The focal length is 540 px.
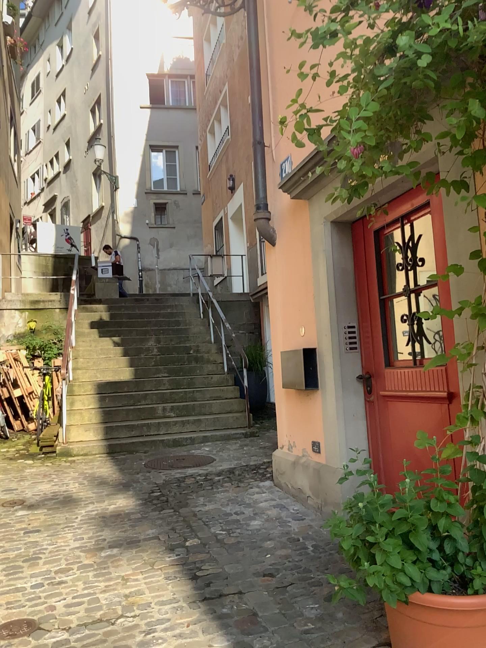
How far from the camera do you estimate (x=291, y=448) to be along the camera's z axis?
13.6 feet

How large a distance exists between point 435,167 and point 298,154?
173 cm

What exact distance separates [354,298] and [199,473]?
90.4 inches

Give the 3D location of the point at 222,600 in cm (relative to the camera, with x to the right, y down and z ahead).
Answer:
(-10, 129, 249)

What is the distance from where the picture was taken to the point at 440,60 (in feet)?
5.96

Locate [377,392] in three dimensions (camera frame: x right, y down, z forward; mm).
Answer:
(833, 439, 3361)

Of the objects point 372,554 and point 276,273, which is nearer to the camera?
point 372,554

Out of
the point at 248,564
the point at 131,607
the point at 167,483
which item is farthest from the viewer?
the point at 167,483

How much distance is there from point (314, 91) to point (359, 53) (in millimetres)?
1438

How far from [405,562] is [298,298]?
2.59 meters

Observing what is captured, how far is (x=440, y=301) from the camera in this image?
2.55 m

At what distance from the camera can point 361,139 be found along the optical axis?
181cm

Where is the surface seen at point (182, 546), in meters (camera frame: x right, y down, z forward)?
(-0.36, 1.32, 3.16)

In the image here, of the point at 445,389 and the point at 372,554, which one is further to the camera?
the point at 445,389

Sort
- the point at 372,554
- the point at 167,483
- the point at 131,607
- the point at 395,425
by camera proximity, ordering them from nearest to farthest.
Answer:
the point at 372,554 < the point at 131,607 < the point at 395,425 < the point at 167,483

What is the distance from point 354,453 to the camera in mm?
2223

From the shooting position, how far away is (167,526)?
353 cm

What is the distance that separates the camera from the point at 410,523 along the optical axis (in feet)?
5.83

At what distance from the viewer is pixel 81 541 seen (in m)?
3.35

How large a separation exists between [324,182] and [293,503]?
2225 mm

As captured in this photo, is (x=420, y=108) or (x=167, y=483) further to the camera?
(x=167, y=483)

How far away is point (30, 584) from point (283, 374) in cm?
213

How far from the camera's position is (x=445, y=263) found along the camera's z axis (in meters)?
2.37
